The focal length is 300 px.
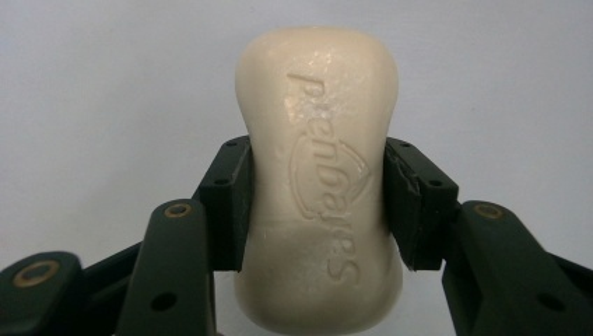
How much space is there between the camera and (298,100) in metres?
0.089

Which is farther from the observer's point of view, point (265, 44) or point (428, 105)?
point (428, 105)

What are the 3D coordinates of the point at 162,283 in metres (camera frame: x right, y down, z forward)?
(-0.024, 0.020, 0.053)

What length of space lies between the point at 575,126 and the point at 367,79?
177 mm

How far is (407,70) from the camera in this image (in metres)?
0.179

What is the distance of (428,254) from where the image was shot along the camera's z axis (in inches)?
3.13

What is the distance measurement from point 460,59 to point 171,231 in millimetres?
191

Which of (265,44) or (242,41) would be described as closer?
(265,44)

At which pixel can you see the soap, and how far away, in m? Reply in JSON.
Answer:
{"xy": [318, 182], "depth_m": 0.089}

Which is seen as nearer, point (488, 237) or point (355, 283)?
point (488, 237)

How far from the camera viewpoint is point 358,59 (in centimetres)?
9.0

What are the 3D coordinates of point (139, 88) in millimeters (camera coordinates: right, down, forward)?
(-86, -43, 164)

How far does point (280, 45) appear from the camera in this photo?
0.295ft

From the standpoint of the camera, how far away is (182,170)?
0.160m

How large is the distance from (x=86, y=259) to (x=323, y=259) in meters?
0.130

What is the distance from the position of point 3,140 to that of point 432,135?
23.0 cm

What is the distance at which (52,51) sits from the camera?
0.534 feet

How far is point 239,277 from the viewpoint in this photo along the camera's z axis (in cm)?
9.5
